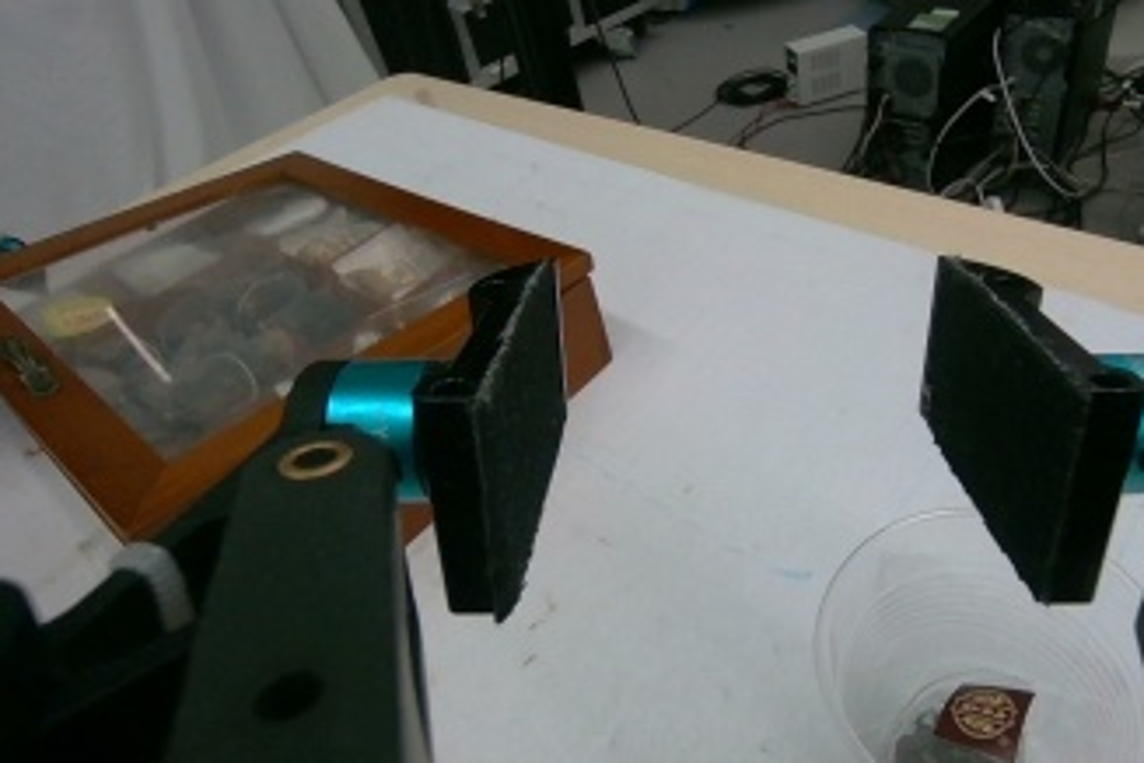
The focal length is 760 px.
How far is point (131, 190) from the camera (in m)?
1.672
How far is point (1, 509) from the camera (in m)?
0.360
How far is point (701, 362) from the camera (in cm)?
36.2
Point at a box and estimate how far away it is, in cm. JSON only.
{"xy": [141, 327], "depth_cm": 36.3}
